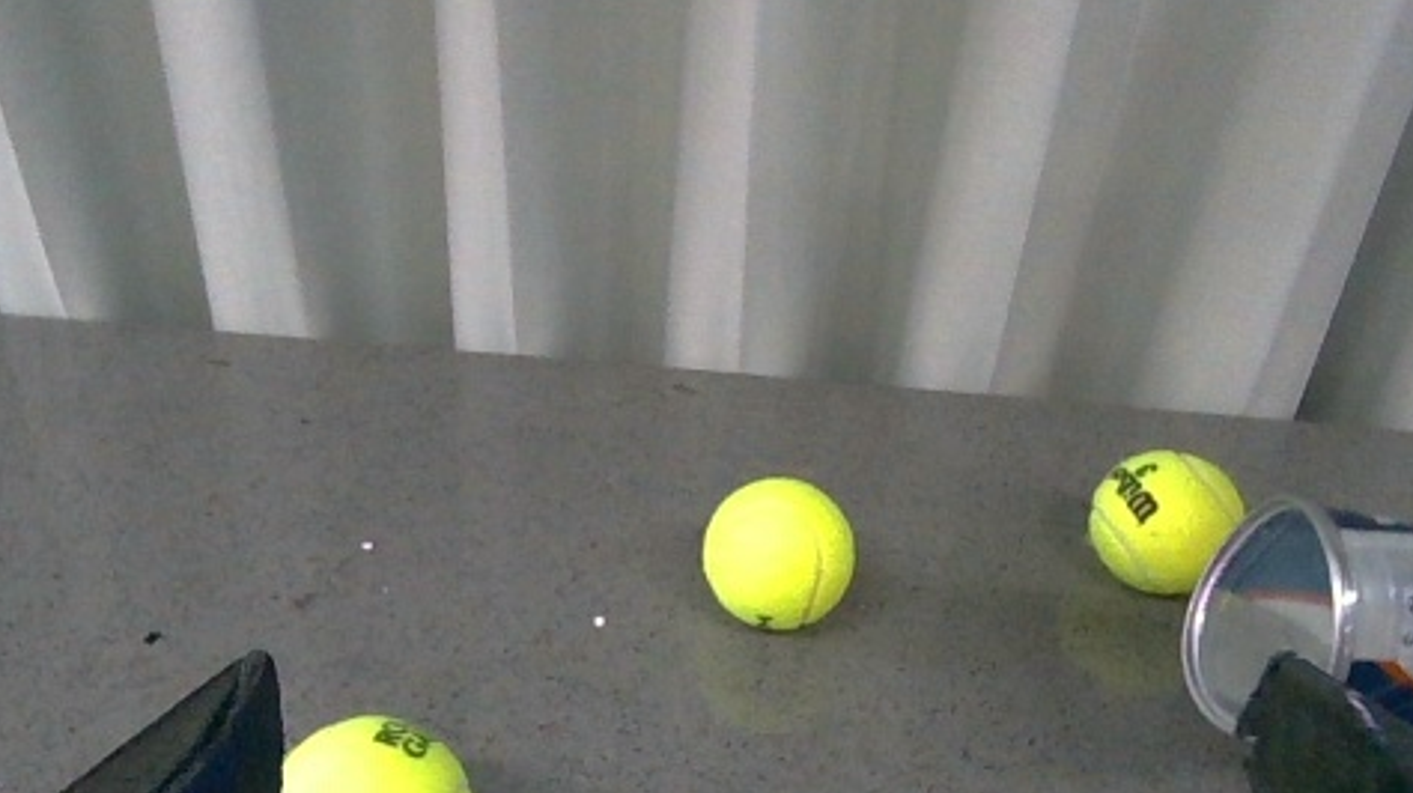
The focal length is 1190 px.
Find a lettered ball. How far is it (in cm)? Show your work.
Pixel: (1164, 514)
Endpoints: (1117, 577), (1201, 457)
Apparent span = sqrt((1201 - 1117)^2 + (577 - 457)^2) = 146 px
Real span ≈ 6.9 cm
Depth = focal length * real span / apparent span = 1190 * 6.9 / 146 = 56.2 cm
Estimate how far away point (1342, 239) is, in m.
0.66
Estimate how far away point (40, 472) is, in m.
0.60
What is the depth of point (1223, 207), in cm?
66.6
